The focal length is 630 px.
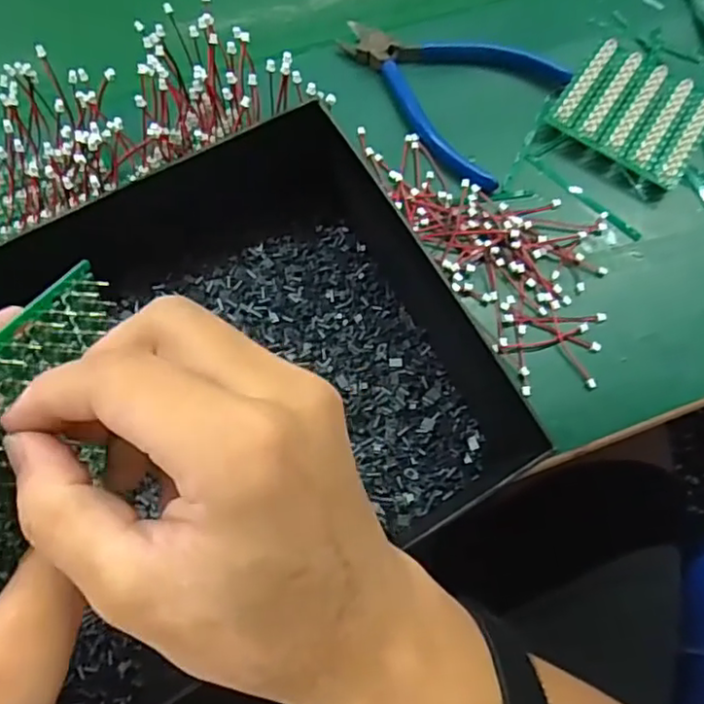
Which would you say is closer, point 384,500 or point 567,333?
point 384,500

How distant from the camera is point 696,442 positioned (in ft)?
2.127

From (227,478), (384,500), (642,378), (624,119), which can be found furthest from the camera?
(624,119)

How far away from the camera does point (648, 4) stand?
0.443 metres

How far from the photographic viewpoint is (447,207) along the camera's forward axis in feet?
1.216

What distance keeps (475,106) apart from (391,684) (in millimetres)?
370

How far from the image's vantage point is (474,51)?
41.4cm

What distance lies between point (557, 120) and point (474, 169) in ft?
0.215

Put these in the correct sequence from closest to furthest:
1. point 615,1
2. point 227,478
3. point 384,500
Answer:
point 227,478
point 384,500
point 615,1

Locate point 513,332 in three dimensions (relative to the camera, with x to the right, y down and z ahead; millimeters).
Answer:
(90, -11, 348)

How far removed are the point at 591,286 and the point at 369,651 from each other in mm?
265

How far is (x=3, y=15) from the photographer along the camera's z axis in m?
0.838

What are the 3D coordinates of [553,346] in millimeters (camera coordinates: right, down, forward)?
(111, -3, 348)

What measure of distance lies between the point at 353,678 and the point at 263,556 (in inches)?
1.88

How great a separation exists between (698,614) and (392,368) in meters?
0.391

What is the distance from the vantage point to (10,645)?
0.508ft

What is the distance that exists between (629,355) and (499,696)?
0.718 ft

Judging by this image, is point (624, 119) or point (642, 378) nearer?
point (642, 378)

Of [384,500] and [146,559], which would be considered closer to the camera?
[146,559]

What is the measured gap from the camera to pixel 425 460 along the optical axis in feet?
0.955

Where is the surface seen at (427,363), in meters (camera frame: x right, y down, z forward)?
(0.036, 0.005, 0.302)

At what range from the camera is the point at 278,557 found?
142 millimetres

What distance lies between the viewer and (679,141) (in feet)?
1.262
